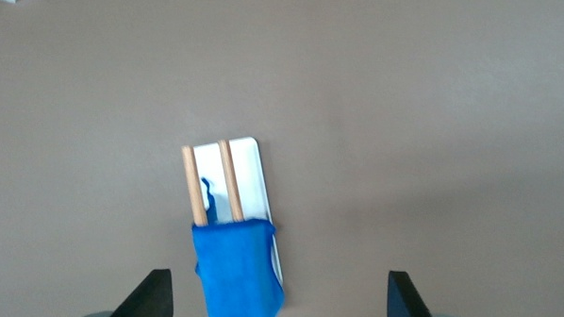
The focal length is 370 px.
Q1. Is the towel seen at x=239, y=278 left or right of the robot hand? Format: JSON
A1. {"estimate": "left"}

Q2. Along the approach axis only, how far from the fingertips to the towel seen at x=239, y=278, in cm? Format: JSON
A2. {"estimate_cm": 30.6}

